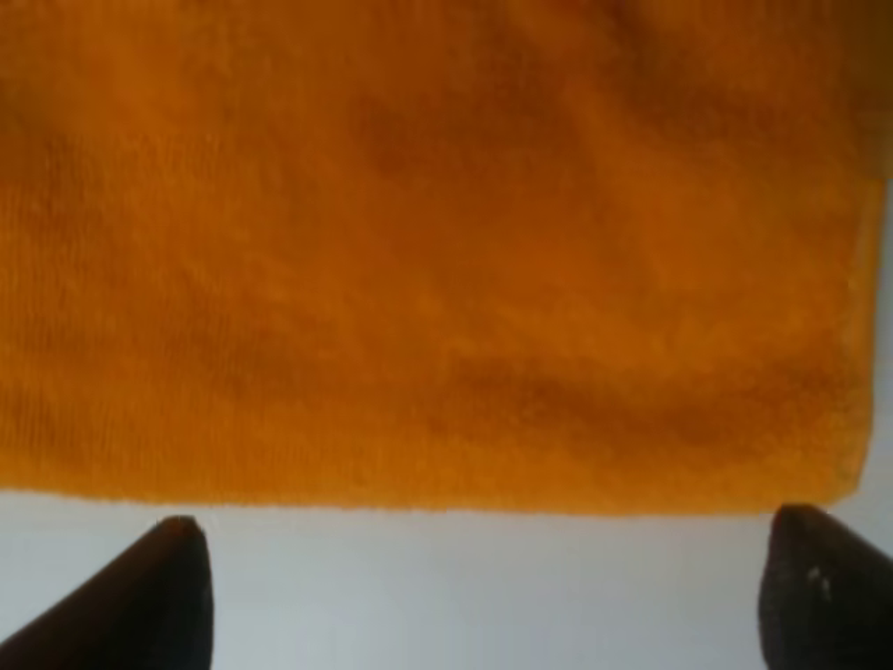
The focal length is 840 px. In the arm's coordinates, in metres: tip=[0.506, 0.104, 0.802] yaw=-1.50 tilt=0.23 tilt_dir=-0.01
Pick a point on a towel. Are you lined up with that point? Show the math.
Towel: at (447, 251)
Spot straight below the gripper: (464, 441)
Error right in the picture ≈ -0.002 m
Error up in the picture ≈ 0.039 m
Picture right, in the arm's axes = (cos(yaw), sin(yaw)) = (cos(-1.50), sin(-1.50)) = (0.071, -0.997)
Picture up, in the arm's axes = (-sin(yaw), cos(yaw)) = (0.997, 0.071)
Move = error right × picture right + error up × picture up = -0.002 × (0.071, -0.997) + 0.039 × (0.997, 0.071) = (0.039, 0.005) m
Goal = tip + move = (0.506, 0.104) + (0.039, 0.005) = (0.545, 0.109) m
Length of the move = √(0.039² + 0.005²) = 0.039 m
Lined up (within 0.02 m)? 0.039 ≥ 0.02, so no
